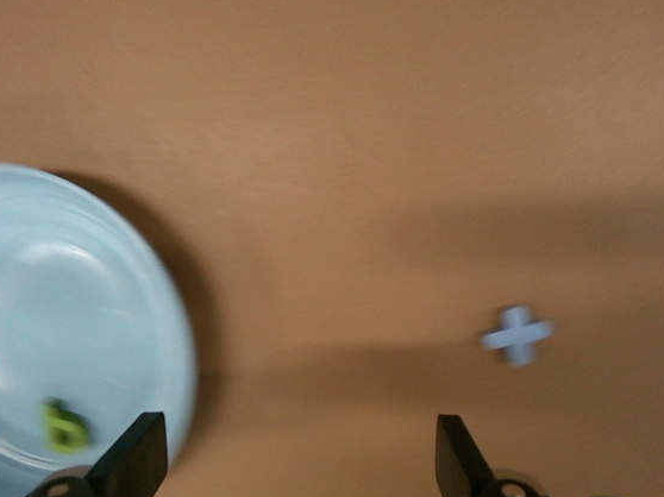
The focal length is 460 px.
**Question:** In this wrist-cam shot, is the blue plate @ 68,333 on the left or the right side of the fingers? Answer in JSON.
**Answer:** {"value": "left"}

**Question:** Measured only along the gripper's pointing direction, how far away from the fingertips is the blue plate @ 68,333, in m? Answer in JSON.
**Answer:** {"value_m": 0.099}

